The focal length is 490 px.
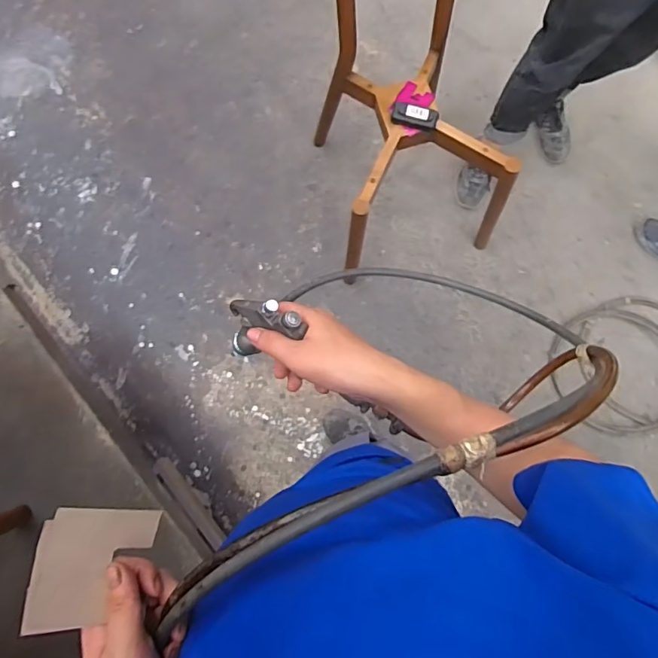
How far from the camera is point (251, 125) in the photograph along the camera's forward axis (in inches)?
65.95

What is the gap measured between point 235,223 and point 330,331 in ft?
4.174

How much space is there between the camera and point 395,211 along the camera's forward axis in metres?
1.552

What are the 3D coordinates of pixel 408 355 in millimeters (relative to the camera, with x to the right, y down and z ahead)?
(239, 80, 1474)

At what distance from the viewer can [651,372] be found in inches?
60.25

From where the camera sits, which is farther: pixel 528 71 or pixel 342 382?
pixel 528 71

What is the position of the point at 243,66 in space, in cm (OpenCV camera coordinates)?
(-30.0, -92.2, 172.0)

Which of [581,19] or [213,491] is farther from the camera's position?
[213,491]

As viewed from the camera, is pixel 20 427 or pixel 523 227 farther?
pixel 523 227

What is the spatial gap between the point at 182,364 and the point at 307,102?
0.969 meters

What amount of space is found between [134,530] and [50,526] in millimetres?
67

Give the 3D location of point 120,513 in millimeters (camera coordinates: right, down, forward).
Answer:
(-167, 147, 392)

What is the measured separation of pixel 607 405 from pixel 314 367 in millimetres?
1403

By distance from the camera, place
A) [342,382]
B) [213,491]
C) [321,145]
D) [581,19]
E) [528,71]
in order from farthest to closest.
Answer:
[321,145]
[213,491]
[528,71]
[581,19]
[342,382]

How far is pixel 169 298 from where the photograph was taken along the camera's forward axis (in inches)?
62.49

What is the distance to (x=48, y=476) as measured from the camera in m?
1.076

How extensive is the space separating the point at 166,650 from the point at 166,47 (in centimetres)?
191.0

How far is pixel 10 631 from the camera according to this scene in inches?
40.69

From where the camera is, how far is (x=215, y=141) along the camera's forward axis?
1.684m

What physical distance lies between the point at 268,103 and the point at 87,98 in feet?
2.091

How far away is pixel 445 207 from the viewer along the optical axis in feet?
5.041

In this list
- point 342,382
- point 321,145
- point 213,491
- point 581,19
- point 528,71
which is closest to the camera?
point 342,382

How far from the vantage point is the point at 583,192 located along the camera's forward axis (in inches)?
61.90
